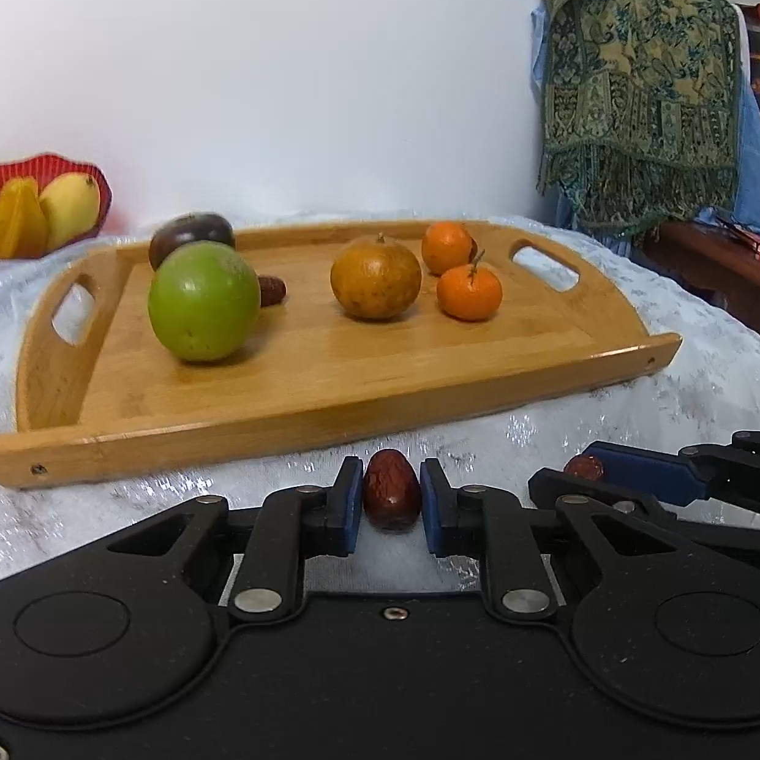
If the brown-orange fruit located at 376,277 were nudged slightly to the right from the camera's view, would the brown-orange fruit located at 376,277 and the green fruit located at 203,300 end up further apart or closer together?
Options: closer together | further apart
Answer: further apart
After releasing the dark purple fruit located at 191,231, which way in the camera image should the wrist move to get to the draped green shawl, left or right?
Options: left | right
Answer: right
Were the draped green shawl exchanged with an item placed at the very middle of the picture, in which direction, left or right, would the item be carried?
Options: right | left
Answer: right
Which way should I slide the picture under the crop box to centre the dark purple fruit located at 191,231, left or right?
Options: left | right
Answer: right
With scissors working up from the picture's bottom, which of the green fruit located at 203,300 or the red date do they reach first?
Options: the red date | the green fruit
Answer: the red date
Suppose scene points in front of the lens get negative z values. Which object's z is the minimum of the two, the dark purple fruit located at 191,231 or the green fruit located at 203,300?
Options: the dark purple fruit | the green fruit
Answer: the dark purple fruit
